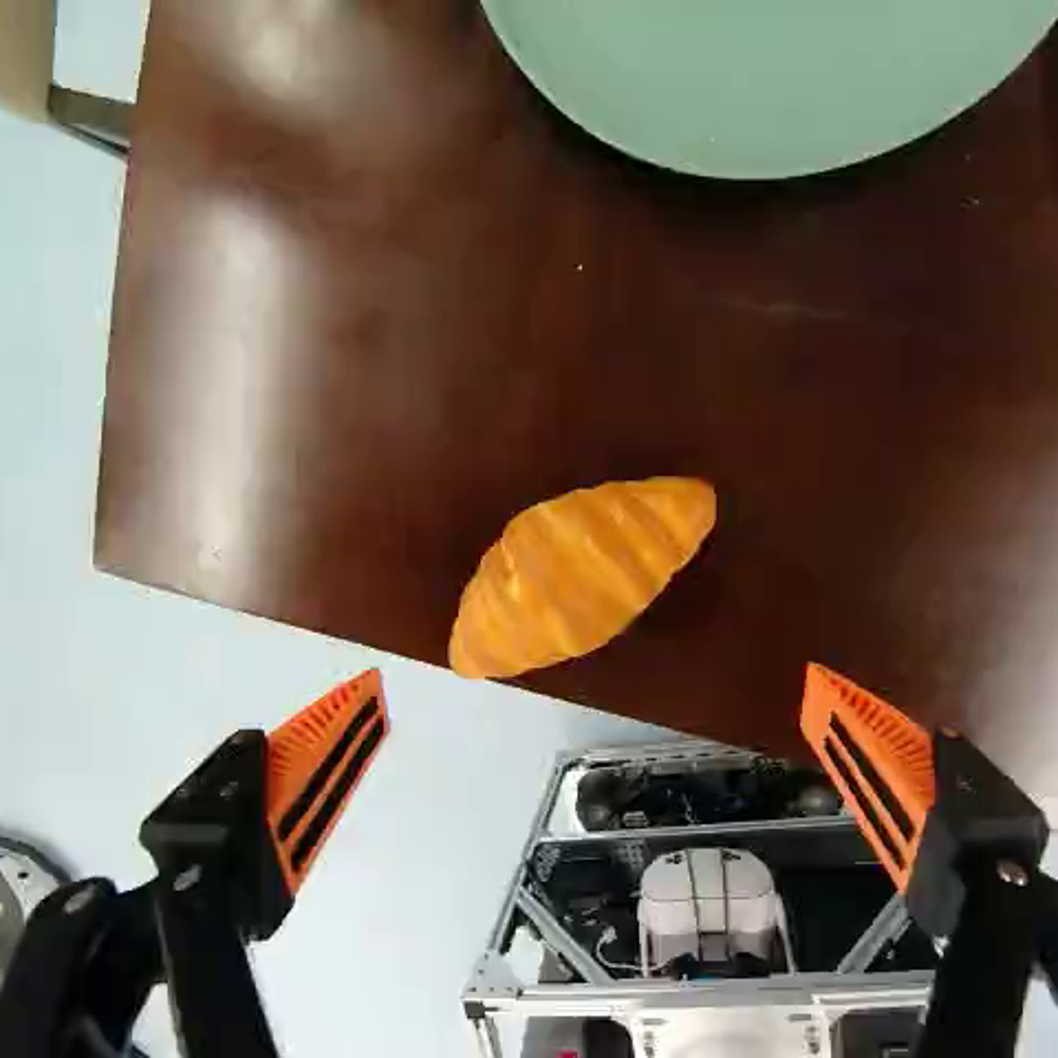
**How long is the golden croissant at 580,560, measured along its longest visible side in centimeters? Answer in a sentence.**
That's around 11.6 cm.

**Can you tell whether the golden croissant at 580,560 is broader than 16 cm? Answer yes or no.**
No.

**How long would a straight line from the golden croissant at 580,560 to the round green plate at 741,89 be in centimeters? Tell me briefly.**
Estimated: 20.9 cm.

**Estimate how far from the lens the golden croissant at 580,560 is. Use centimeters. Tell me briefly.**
Looks like 21.7 cm.

